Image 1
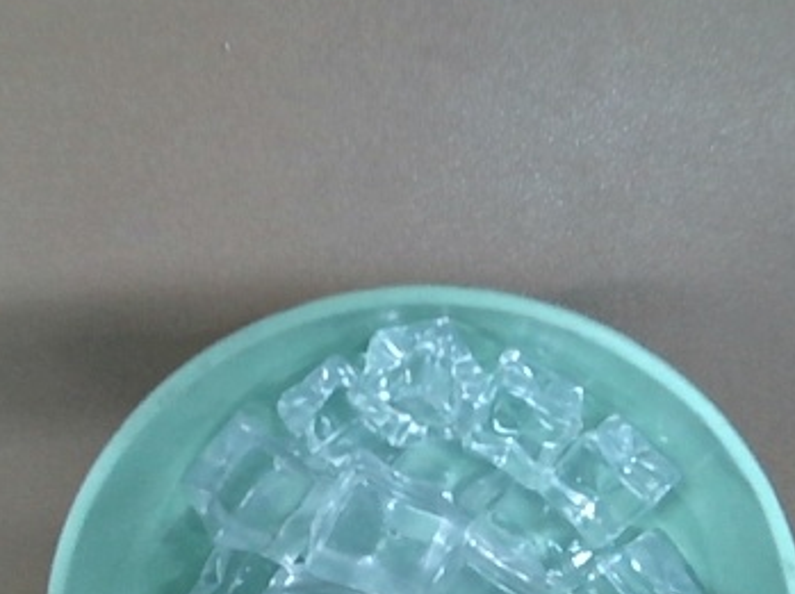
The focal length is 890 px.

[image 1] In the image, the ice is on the right.
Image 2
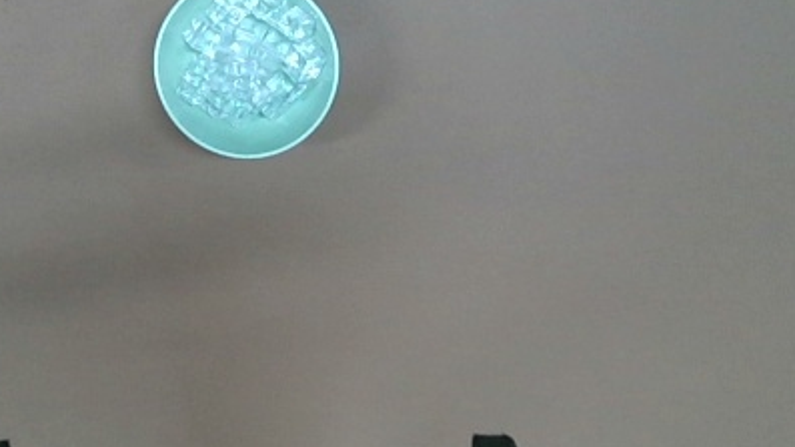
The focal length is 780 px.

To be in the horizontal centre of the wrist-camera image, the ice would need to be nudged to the right.
